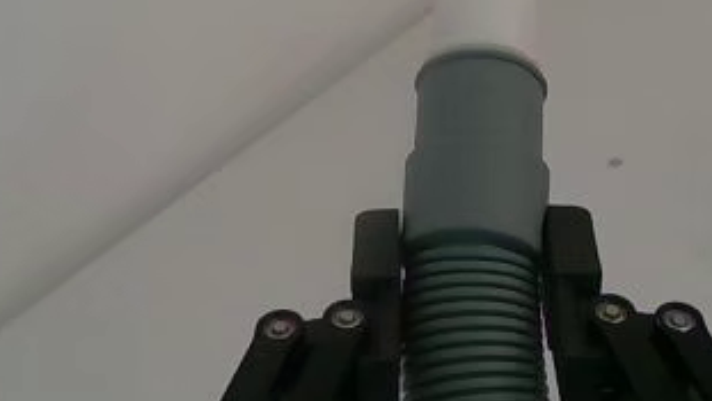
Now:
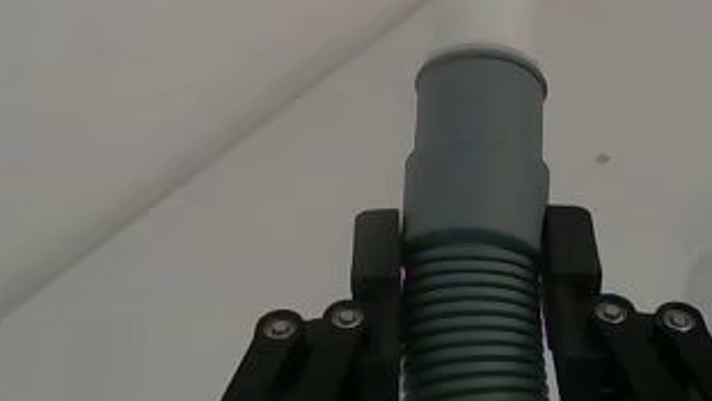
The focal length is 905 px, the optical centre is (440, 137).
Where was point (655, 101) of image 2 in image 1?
[668, 106]
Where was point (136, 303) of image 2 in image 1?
[146, 307]
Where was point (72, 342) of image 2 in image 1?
[82, 346]
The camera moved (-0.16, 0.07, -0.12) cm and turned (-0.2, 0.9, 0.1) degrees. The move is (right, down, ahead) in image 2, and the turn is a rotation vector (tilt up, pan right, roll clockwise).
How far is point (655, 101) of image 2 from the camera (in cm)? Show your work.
In image 1: (668, 106)
Lens distortion: small
Corrected for the turn = (668, 106) rotated by (0.2, -0.9, -0.1) degrees = (653, 103)
Parallax in x = 653 - 655 = -2 px, too small to triangulate
Estimated depth: about 38.0 cm
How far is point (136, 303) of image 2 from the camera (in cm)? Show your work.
In image 1: (146, 307)
Lens distortion: small
Corrected for the turn = (146, 307) rotated by (0.2, -0.9, -0.1) degrees = (131, 305)
Parallax in x = 131 - 136 = -5 px, too small to triangulate
Estimated depth: about 33.2 cm
